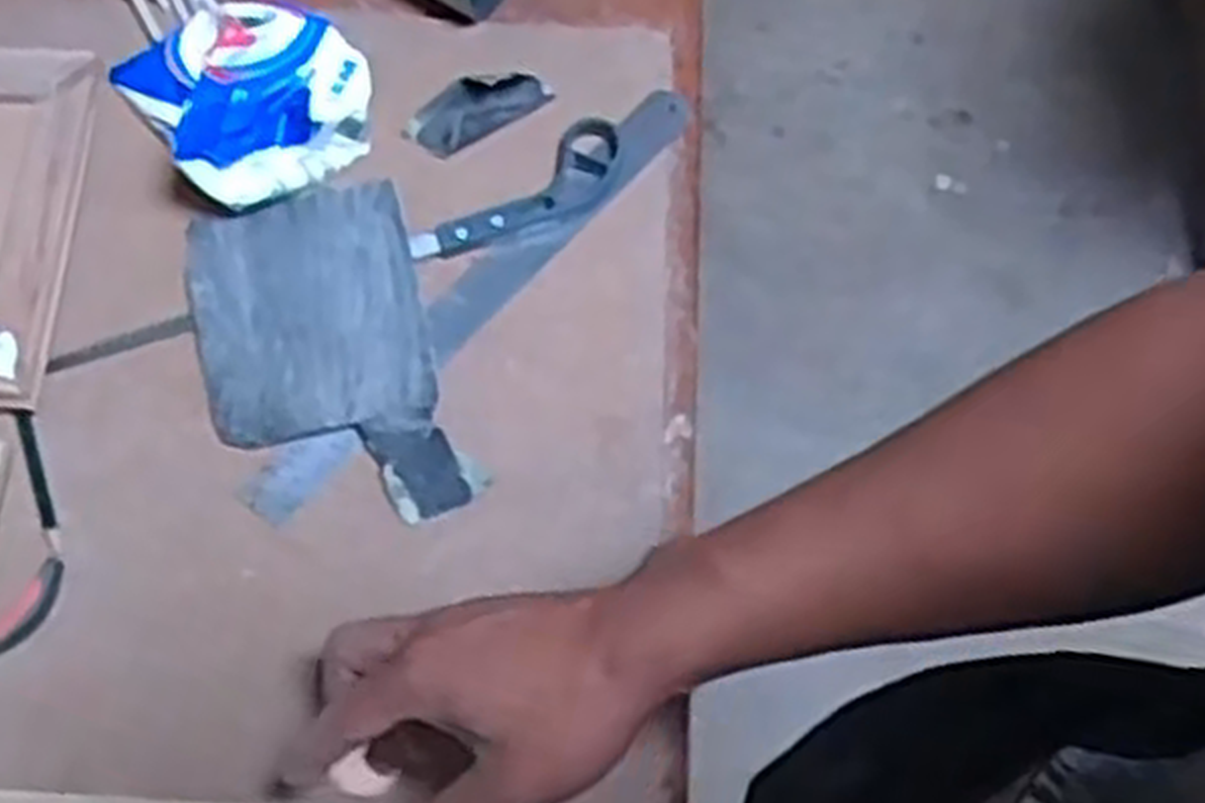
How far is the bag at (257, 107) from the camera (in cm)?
75.6
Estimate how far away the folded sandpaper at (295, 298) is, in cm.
72.8
